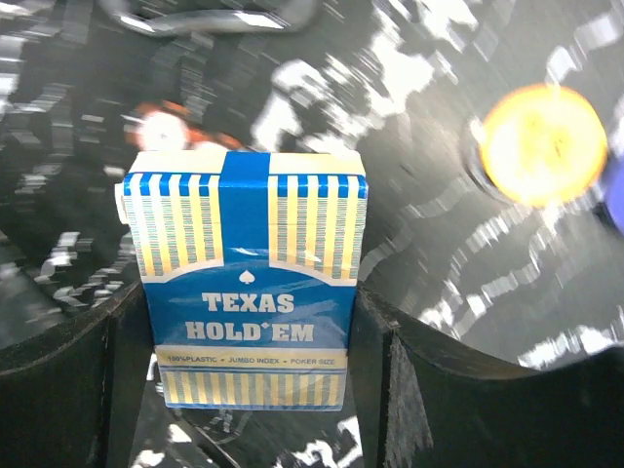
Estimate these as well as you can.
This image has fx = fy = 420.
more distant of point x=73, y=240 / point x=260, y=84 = point x=73, y=240
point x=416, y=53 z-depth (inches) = 8.3
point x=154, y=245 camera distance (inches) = 4.5
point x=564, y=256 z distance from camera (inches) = 8.5
